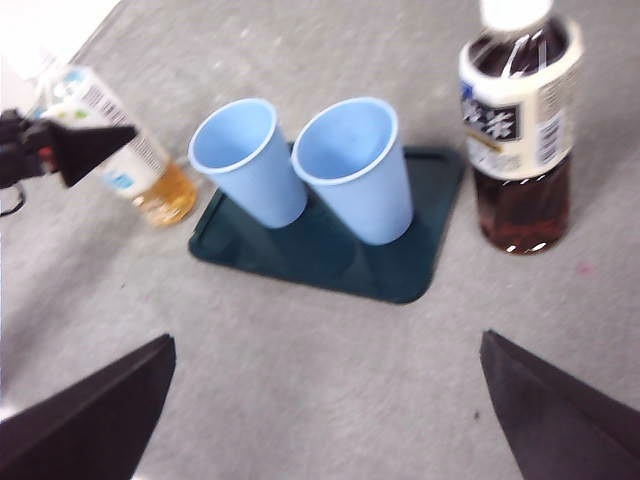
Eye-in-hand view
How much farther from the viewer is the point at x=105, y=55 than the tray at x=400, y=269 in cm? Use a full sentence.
The difference in camera distance, the point at x=105, y=55 minus the tray at x=400, y=269, is 44.4 centimetres.

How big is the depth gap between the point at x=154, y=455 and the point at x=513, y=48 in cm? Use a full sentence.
The camera's distance to the point at x=154, y=455 is greater than its distance to the point at x=513, y=48 by 15.8 centimetres.

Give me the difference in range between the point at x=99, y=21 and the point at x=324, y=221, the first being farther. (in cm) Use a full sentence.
Behind the point at x=324, y=221, at a greater camera distance, sits the point at x=99, y=21, by 47.4 centimetres.

